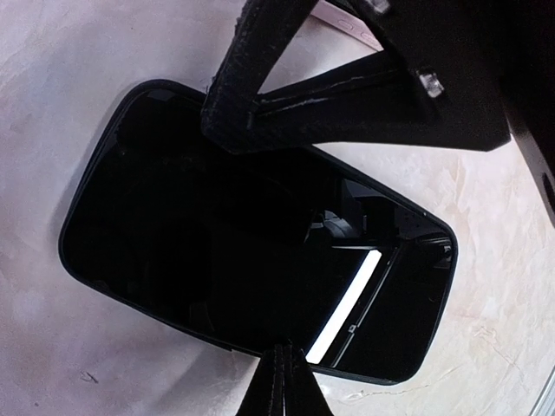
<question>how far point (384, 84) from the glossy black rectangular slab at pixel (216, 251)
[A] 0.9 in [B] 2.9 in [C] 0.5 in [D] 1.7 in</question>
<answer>B</answer>
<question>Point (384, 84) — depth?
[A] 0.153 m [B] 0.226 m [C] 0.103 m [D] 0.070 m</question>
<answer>D</answer>
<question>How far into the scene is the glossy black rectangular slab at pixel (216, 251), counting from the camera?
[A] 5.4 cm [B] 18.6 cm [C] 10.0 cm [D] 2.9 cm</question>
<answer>C</answer>
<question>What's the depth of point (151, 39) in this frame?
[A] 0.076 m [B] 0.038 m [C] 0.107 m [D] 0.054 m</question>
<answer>C</answer>
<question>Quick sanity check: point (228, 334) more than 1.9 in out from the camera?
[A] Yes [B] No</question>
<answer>A</answer>
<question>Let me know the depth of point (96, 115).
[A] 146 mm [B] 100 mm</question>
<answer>B</answer>
